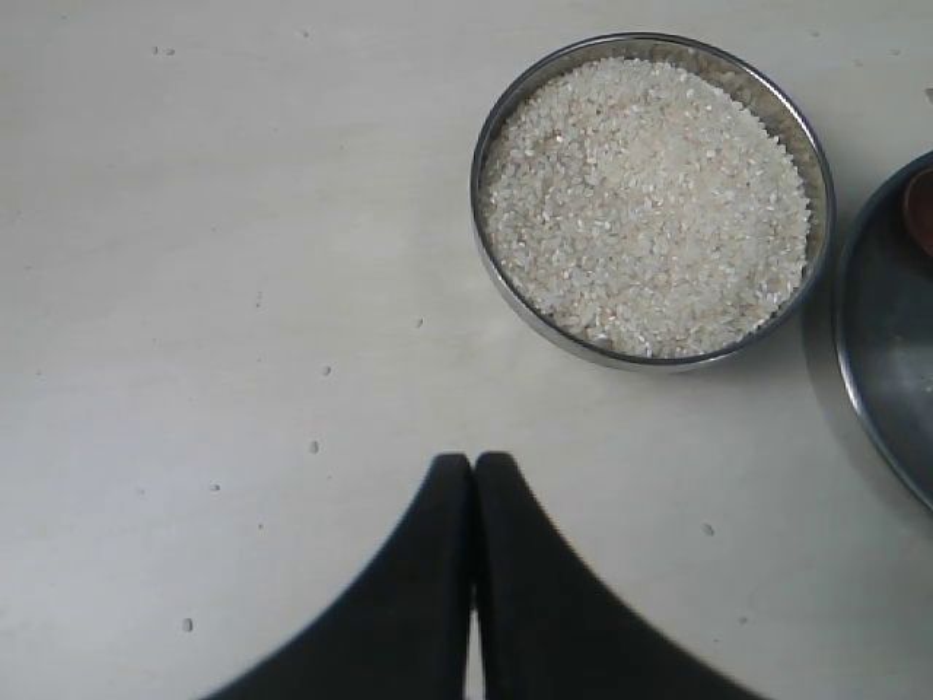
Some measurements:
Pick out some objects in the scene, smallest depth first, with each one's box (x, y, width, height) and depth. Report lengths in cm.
- metal bowl of rice: [471, 34, 364, 338]; 29.1 cm
- reddish brown round object: [904, 168, 29, 89]; 33.2 cm

